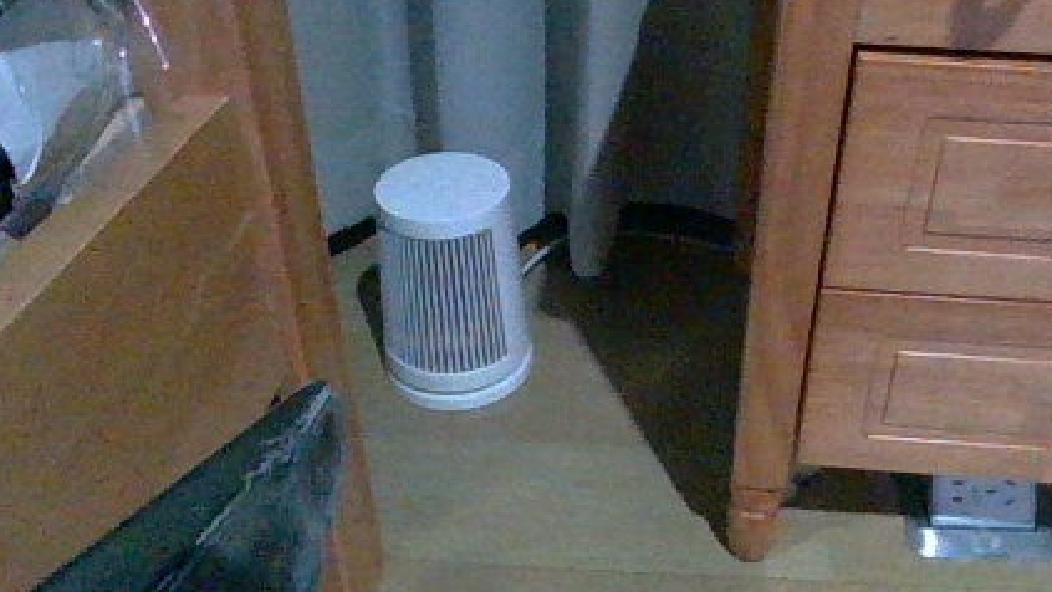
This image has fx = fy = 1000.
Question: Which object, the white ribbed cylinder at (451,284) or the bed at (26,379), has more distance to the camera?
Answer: The white ribbed cylinder, I'd say.

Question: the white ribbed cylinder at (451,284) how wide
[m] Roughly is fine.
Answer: Around 0.12 m, I'd say.

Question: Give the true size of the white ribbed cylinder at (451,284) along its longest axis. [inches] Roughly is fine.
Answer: That's around 9 in.

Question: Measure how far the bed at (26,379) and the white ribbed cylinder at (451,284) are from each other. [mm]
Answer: Around 509 mm.

